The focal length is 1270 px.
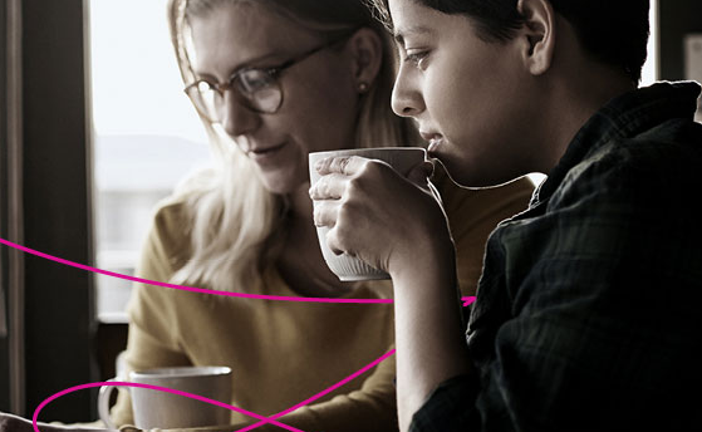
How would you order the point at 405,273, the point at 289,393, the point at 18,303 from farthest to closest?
the point at 18,303, the point at 289,393, the point at 405,273

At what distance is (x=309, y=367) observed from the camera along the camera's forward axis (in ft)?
4.92

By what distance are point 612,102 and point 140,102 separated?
1118 mm

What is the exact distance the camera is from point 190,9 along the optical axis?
1548mm

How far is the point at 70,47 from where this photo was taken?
1.88 m

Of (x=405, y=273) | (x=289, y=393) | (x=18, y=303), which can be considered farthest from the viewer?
(x=18, y=303)

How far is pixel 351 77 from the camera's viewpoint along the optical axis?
5.06 feet

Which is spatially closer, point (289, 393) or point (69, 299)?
point (289, 393)

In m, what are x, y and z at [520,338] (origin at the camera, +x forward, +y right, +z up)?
(0.80, 0.11, -0.08)

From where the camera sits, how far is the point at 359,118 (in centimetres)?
156

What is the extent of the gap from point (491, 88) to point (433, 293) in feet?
0.61

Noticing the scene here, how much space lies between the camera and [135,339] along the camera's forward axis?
5.13 feet

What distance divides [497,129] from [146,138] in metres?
1.05

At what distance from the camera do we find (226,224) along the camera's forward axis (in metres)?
1.61

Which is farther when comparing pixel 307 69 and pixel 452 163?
pixel 307 69

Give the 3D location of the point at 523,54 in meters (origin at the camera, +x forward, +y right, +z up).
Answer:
(0.96, 0.13, 0.12)

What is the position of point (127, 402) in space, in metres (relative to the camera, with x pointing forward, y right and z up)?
(1.48, -0.26, -0.22)

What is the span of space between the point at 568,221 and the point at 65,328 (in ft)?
4.01

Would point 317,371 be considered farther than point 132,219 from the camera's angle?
No

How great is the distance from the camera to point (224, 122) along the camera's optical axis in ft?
4.98

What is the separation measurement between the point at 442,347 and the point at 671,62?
3.43 ft

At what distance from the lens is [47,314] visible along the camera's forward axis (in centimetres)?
189

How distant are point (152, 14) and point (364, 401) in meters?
0.91
